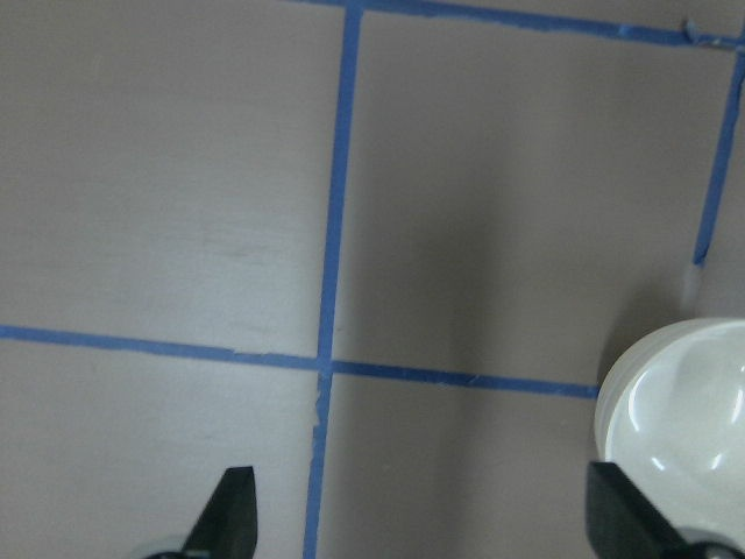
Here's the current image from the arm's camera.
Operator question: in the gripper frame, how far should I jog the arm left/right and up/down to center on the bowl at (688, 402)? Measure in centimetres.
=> 20.6 centimetres to the right; 5.2 centimetres down
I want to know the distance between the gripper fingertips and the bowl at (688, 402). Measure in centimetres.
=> approx 30.4 centimetres
